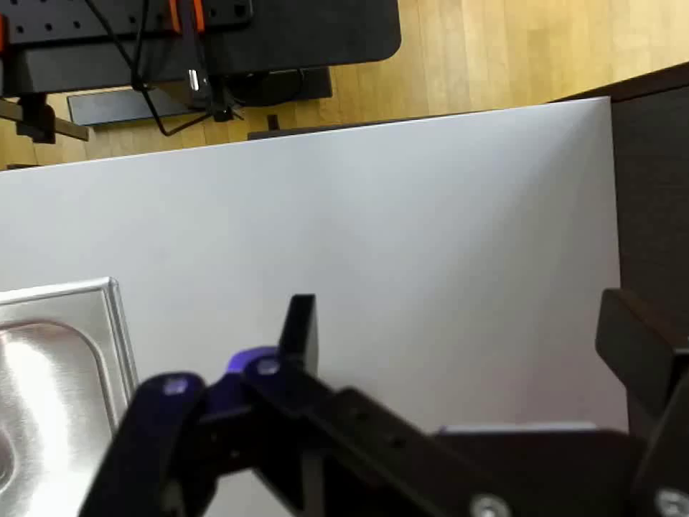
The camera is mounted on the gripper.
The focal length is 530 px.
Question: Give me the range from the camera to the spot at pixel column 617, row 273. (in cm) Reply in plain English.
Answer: From the lens, the spot at pixel column 617, row 273 is about 58 centimeters away.

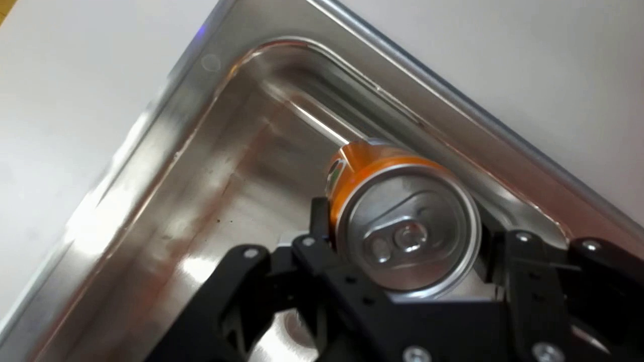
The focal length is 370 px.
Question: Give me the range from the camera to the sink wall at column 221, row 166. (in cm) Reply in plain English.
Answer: From the lens, the sink wall at column 221, row 166 is about 33 centimeters away.

